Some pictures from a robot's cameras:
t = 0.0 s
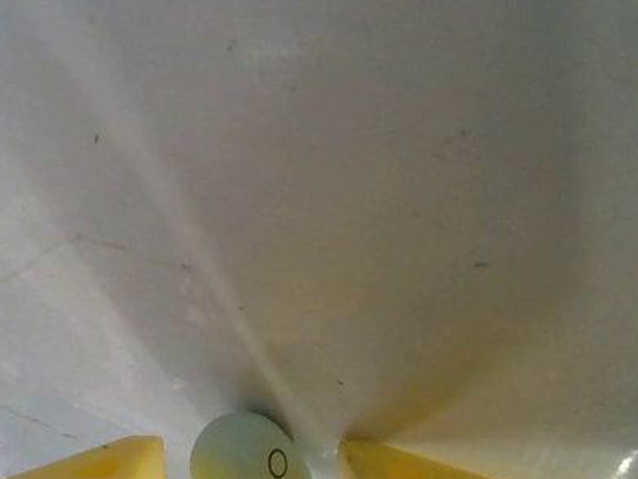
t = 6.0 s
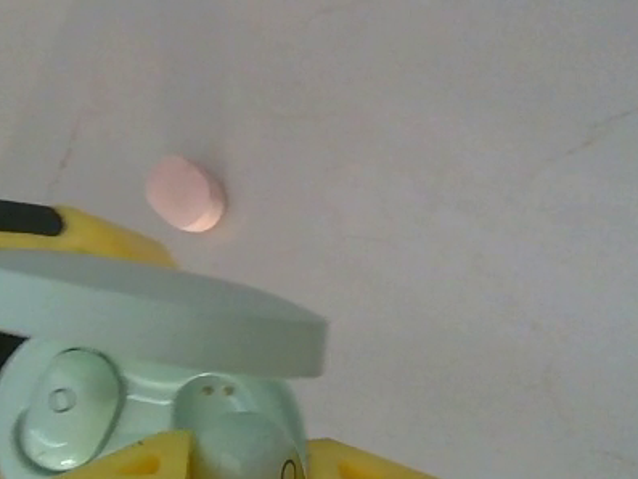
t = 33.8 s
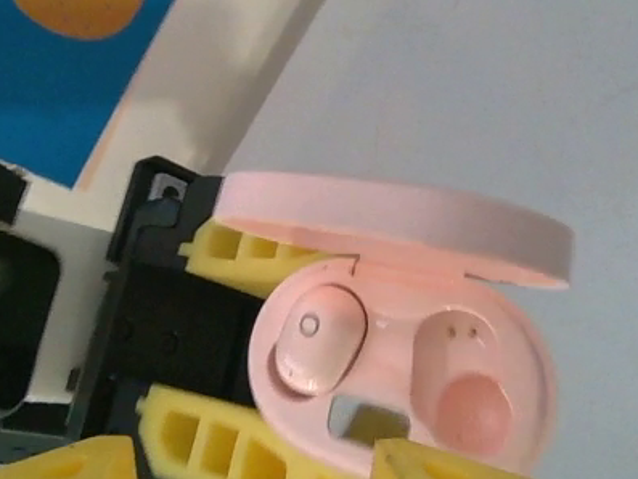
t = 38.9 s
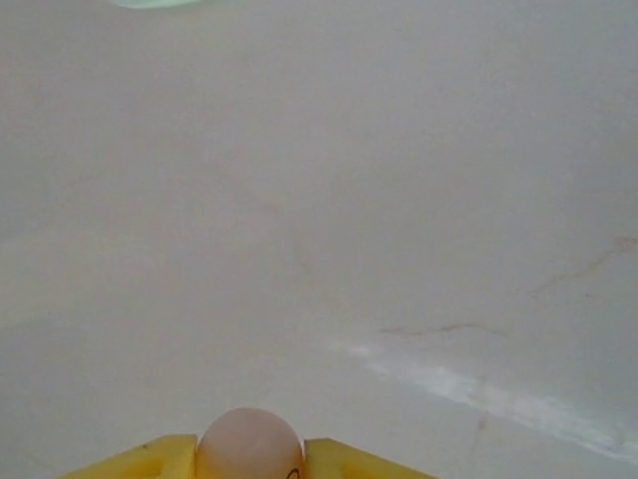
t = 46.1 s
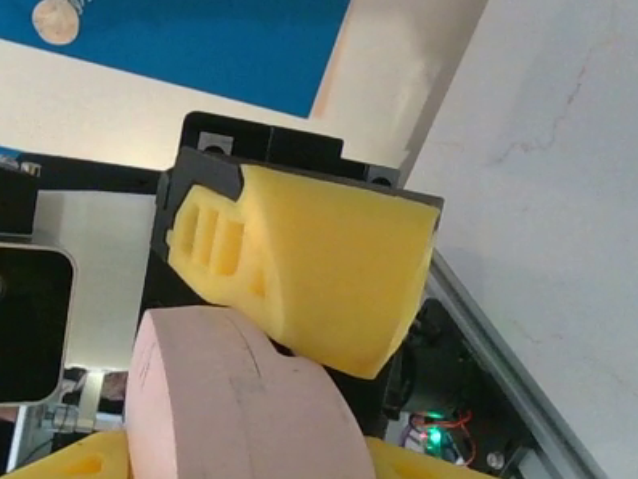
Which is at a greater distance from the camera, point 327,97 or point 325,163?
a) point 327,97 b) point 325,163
a)
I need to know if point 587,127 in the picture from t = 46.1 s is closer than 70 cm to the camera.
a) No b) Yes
b)
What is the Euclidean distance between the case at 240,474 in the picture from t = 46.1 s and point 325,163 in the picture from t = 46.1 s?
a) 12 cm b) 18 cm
a)
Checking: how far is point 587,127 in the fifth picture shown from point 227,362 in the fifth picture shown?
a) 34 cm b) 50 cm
b)
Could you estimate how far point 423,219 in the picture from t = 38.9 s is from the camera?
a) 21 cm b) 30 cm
a)
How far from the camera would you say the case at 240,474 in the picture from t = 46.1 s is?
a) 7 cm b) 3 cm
a)
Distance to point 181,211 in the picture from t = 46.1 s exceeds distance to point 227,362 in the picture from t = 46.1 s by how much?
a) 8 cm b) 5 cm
b)
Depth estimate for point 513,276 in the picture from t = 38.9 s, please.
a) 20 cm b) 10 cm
a)
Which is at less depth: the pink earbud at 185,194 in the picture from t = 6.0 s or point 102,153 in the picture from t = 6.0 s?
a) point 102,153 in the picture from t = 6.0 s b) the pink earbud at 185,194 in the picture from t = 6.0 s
b)
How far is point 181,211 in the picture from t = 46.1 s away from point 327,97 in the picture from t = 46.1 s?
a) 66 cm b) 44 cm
a)
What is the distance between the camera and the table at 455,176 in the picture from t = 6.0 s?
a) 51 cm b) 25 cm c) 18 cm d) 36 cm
d)
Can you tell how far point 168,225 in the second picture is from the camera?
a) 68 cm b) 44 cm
b)
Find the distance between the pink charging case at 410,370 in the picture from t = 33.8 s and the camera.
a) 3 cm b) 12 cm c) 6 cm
b)
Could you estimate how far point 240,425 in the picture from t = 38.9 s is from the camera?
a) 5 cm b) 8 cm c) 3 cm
b)
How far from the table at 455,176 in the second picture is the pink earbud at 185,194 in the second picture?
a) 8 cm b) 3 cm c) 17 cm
c)
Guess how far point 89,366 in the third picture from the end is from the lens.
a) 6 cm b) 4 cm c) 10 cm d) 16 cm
d)
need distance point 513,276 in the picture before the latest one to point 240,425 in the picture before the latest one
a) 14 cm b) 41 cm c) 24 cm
a)
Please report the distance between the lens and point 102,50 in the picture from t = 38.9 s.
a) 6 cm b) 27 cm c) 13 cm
b)
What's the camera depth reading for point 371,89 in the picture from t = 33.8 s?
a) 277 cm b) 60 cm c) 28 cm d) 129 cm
b)
